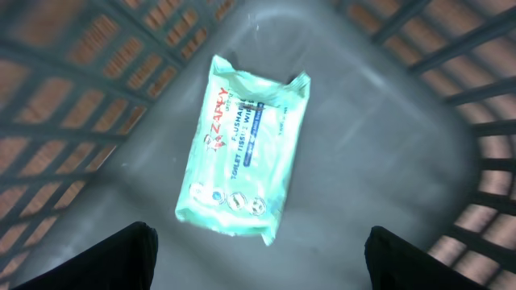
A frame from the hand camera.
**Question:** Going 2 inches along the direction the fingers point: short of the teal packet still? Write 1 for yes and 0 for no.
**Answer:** 1

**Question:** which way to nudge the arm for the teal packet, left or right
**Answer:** left

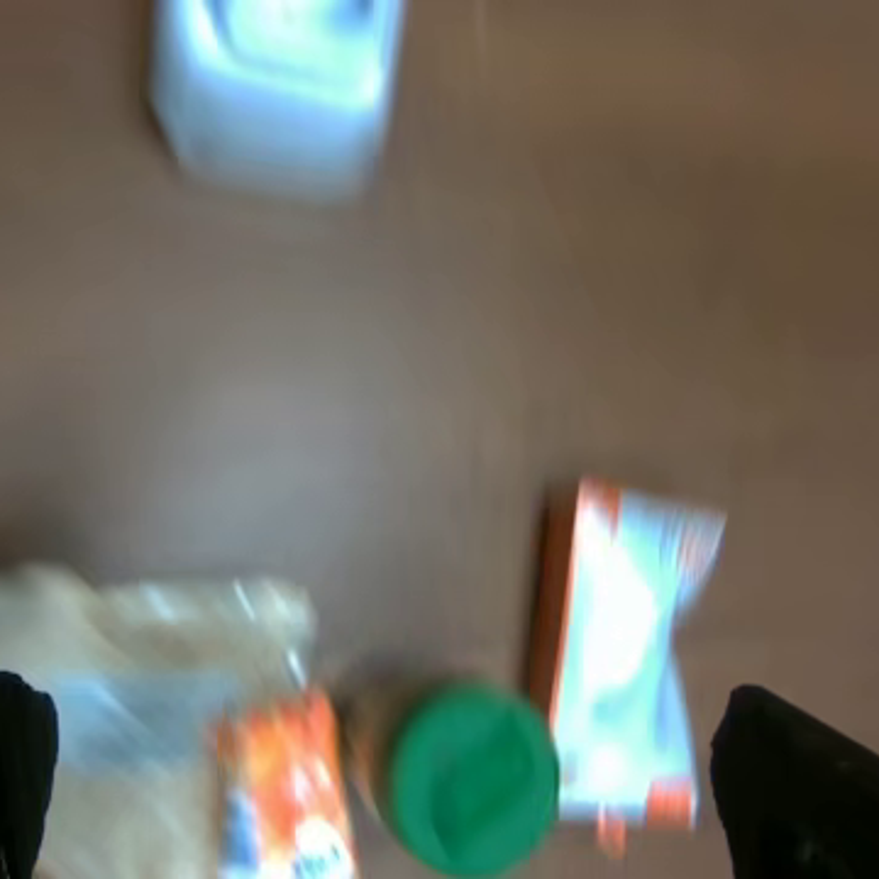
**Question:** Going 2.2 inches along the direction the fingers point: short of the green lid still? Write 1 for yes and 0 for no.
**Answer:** 1

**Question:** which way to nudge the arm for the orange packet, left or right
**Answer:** left

